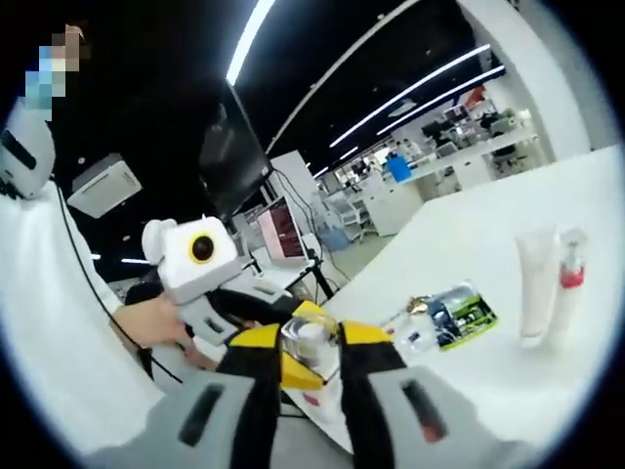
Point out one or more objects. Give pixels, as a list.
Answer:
- tube (534, 289)

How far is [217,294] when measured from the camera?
0.172m

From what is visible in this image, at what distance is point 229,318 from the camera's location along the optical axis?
0.147m

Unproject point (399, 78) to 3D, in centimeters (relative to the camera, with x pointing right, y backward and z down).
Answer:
(182.4, -300.4, -316.7)

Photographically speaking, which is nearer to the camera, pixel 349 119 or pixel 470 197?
pixel 470 197

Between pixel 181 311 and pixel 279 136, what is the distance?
4.442m

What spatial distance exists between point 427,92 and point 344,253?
15.752 feet

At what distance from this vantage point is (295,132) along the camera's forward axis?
13.721 ft

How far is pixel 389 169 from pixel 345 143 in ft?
9.749

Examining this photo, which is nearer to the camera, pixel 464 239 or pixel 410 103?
pixel 464 239

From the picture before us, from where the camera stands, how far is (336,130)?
4798 millimetres

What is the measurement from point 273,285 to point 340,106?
4.466 m

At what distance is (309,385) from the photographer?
9.4cm

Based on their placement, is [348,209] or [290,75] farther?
[348,209]

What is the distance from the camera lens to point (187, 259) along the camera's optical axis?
148mm

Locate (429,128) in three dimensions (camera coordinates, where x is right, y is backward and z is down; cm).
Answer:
(293.5, -397.2, -260.0)

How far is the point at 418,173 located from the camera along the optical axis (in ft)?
8.118

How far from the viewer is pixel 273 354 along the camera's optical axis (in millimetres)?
76
